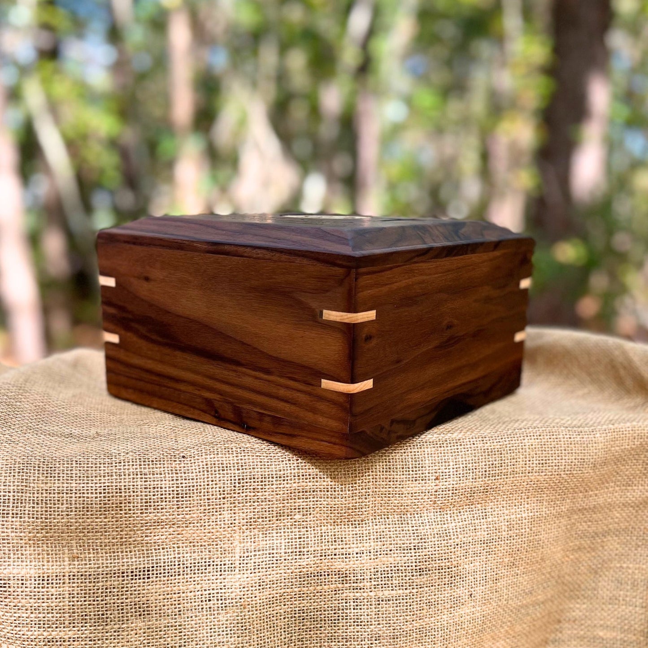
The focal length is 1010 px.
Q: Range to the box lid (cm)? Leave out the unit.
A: 46.1
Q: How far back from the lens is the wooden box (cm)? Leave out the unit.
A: 45.9
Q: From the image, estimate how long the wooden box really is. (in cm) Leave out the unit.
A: 20.5
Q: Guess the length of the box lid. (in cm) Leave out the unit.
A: 21.0
